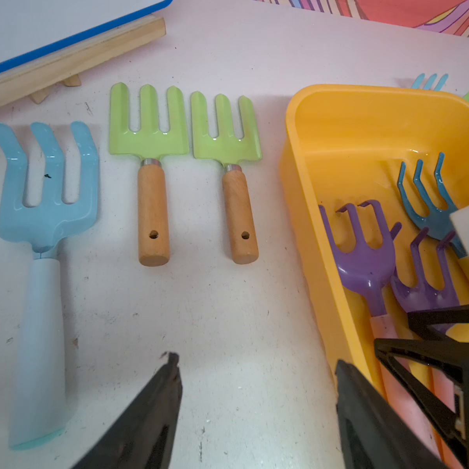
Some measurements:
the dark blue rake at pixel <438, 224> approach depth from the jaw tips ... 199 millimetres
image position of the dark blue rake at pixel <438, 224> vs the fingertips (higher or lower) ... Higher
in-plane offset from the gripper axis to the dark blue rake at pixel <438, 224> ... Right: 203 millimetres and down: 37 millimetres
